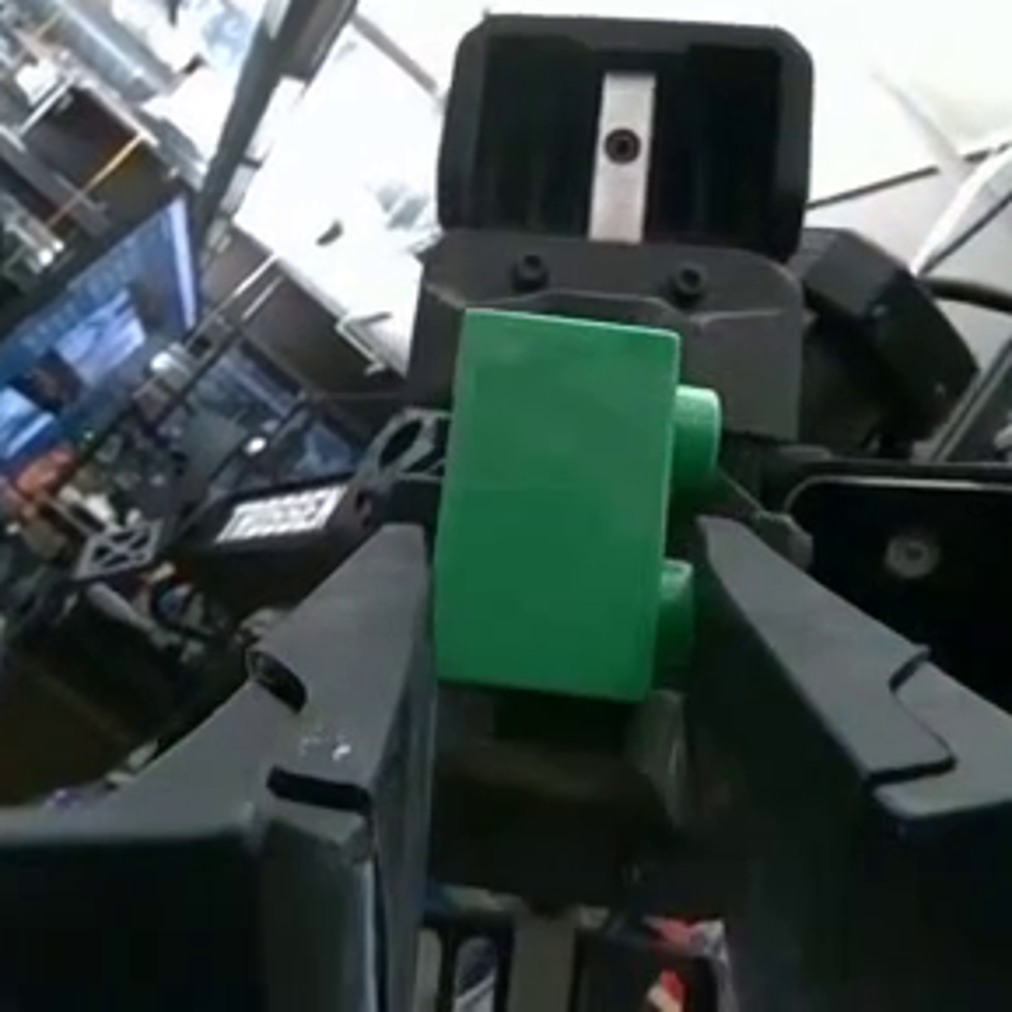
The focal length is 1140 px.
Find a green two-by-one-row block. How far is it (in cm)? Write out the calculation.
Position in the image: (586, 435)
Opposite edges: (552, 690), (598, 322)
Size in the image = √((598 - 552)² + (690 - 322)²) = 371 px
True size ≈ 3.1 cm
Distance = focal length × true size / size in the image = 1140 × 3.1 / 371 = 9.5 cm
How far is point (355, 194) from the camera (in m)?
4.735
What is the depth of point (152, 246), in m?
1.175
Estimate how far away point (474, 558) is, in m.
0.094
